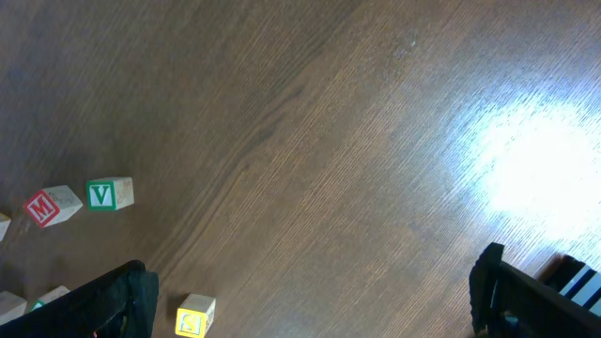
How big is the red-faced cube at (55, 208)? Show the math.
Real size ≈ 3.9 cm
Edge pixels: (39, 190), (65, 219)
Apparent size = √((65 − 39)² + (219 − 190)²) = 39 px
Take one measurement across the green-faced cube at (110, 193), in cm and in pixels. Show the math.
Real size ≈ 3.2 cm
Edge pixels: (110, 177), (110, 209)
Apparent size = 209 − 177 = 32 px
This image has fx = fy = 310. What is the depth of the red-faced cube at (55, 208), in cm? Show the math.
Depth = focal length × real size / apparent size = 310 × 3.9 / 39 = 31.0 cm
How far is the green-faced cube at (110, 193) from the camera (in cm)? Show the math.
Depth = focal length × real size / apparent size = 310 × 3.2 / 32 = 31.0 cm
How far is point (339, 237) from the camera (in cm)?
32.1
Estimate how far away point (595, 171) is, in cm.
29.5
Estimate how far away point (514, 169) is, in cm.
30.0
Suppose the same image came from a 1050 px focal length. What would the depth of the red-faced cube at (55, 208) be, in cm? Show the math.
Depth = focal length × real size / apparent size = 1050 × 3.9 / 39 = 105.0 cm
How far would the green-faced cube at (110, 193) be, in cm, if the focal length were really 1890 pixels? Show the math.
Depth = focal length × real size / apparent size = 1890 × 3.2 / 32 = 189.0 cm
